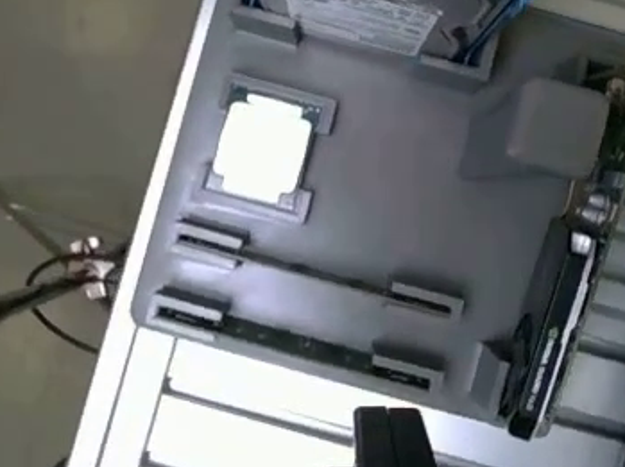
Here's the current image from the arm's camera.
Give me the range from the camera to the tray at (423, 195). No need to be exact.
14 in
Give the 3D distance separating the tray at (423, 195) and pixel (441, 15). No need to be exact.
5 in
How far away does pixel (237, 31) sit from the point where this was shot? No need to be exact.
14 in
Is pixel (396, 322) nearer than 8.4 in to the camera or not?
no
